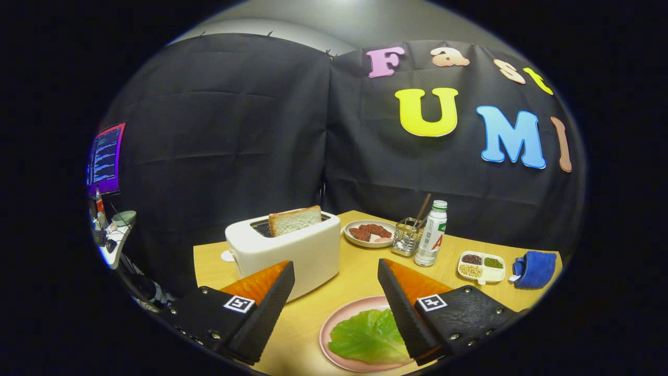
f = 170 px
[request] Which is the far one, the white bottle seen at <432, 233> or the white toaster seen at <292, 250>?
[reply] The white bottle
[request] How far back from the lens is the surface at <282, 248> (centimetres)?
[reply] About 23.5 centimeters
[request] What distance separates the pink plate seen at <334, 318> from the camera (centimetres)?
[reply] About 22.2 centimeters
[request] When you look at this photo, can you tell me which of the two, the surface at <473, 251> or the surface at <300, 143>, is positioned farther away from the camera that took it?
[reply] The surface at <300, 143>
